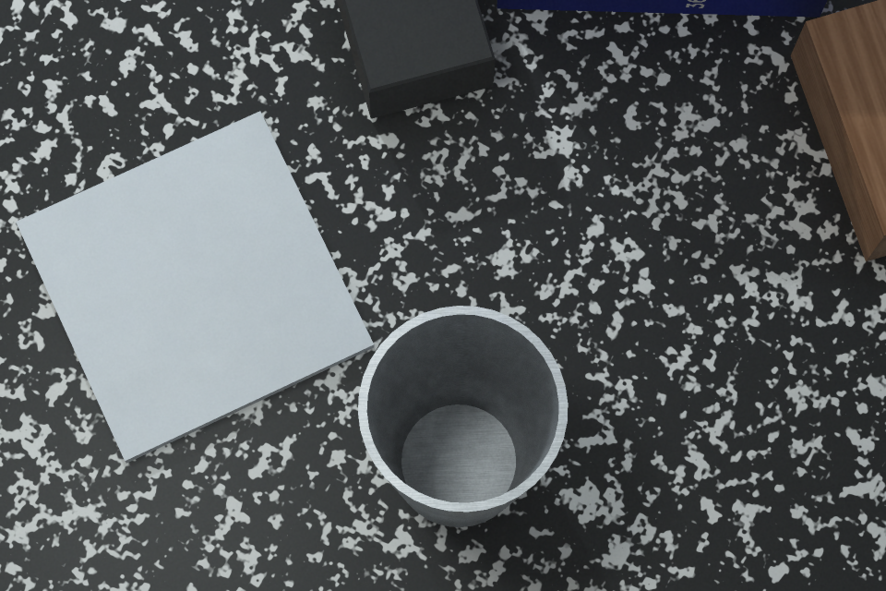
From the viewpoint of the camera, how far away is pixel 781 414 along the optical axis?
2.907ft

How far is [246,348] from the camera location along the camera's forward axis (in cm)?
88.6

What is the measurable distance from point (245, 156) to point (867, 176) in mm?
236

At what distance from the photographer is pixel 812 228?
2.966 ft

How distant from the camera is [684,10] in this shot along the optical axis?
3.021 ft

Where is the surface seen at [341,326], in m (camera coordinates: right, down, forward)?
(-0.038, 0.012, 0.888)

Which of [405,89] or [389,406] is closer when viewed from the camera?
[389,406]

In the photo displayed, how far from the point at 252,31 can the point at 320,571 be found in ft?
0.702

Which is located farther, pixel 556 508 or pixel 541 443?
pixel 556 508

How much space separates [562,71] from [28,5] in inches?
8.34

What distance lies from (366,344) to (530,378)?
0.314ft

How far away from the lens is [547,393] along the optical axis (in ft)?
2.614

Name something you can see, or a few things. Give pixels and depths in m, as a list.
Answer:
- cup (462, 413): 0.881 m

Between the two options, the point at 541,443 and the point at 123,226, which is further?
the point at 123,226

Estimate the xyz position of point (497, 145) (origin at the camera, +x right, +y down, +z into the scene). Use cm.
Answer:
(2.1, -5.8, 91.1)

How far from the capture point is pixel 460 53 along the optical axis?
0.885 meters

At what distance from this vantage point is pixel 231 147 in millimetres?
905

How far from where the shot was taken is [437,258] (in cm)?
90.0
